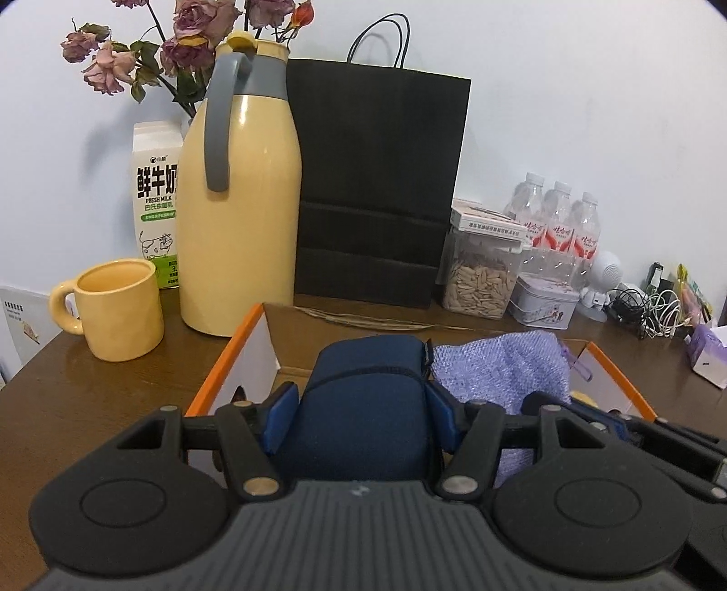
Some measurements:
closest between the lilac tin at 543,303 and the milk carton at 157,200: The milk carton
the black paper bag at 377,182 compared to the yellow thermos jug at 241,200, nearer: The yellow thermos jug
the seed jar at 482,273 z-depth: 45.5 centimetres
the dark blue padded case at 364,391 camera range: 13.6 centimetres
